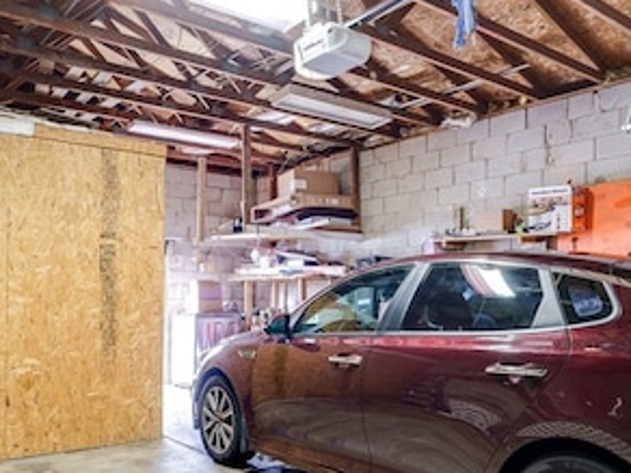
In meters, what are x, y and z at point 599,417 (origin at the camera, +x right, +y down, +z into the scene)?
(0.90, 0.58, 1.78)

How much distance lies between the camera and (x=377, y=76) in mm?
5275

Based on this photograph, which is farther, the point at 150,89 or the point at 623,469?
the point at 150,89

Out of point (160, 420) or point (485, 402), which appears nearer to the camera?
point (485, 402)

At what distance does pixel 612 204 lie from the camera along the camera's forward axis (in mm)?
4815

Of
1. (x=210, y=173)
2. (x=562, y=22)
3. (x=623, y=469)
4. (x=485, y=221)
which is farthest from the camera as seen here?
(x=210, y=173)

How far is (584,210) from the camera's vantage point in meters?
4.94

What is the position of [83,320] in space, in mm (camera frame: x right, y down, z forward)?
(-1696, 628, 4140)

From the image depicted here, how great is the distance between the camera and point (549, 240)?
5.22 meters

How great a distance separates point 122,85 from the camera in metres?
5.82

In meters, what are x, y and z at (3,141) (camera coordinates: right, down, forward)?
(-2.13, -0.63, 4.00)

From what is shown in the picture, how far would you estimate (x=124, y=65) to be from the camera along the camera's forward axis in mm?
5056

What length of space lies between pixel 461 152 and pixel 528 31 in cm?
170

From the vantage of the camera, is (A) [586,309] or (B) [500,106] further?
(B) [500,106]

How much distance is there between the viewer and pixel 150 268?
4.48m

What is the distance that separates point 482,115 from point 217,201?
159 inches

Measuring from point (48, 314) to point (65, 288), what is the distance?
0.72ft

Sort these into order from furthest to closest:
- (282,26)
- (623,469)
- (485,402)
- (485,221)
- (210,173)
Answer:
(210,173), (485,221), (282,26), (485,402), (623,469)

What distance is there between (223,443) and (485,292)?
2133 mm

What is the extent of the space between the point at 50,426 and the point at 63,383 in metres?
0.31

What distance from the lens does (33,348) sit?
3911 millimetres

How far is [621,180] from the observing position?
4.84 meters

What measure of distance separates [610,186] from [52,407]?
4.68 m
